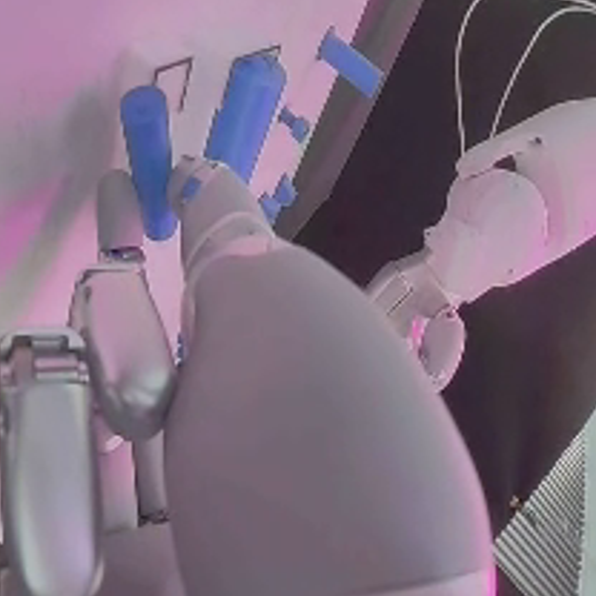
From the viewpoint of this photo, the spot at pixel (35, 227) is 4 inches away.
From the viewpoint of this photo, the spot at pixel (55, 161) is 4 inches away.
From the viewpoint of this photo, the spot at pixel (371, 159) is 31 inches away.
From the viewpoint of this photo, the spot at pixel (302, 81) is 10 inches away.
